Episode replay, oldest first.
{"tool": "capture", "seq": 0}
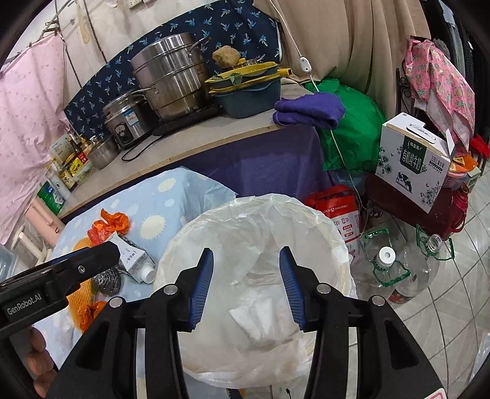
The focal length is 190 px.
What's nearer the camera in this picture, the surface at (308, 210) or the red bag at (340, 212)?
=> The surface at (308, 210), by the look of it.
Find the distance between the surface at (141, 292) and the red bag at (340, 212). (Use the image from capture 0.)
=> Approximately 75.7 cm.
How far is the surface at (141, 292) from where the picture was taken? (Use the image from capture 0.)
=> It's 25.6 cm away.
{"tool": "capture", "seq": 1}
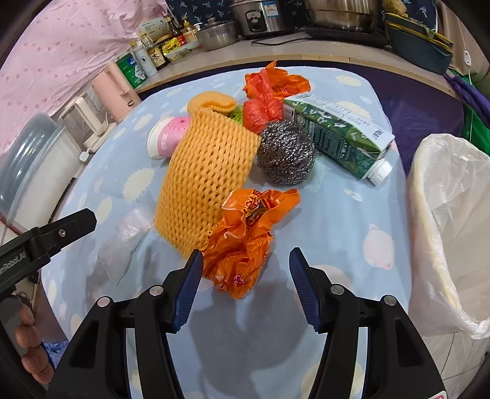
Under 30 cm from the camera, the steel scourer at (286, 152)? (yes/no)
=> yes
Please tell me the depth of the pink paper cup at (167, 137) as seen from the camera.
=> Depth: 21.7 cm.
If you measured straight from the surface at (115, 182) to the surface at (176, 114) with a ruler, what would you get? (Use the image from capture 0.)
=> Around 33.4 cm.
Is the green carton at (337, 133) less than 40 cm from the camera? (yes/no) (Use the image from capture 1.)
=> yes
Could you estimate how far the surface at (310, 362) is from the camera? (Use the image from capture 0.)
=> Looks like 11.7 cm.
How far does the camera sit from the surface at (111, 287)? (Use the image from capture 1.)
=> The depth is 17.2 cm.
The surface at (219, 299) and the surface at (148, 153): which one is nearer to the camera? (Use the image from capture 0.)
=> The surface at (219, 299) is nearer the lens.
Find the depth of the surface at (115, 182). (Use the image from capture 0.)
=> Approximately 53.0 cm.
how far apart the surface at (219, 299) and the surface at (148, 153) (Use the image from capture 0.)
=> About 54.3 cm.
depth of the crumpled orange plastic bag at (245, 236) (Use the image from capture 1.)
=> It's 12.5 cm away.
